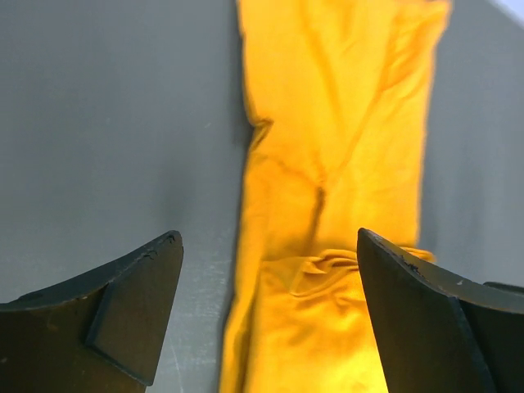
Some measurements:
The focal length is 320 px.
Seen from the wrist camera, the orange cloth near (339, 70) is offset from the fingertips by 5.8cm to the right.
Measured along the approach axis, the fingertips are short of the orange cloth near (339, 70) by 17.1cm.
